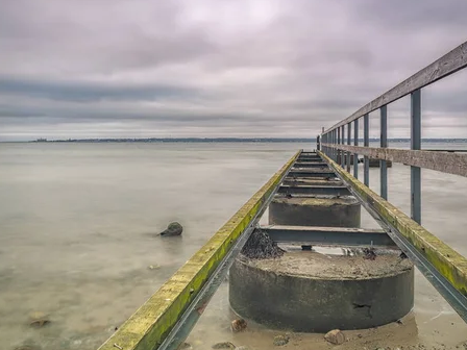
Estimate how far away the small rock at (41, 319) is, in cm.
506.2
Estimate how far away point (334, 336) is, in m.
3.342
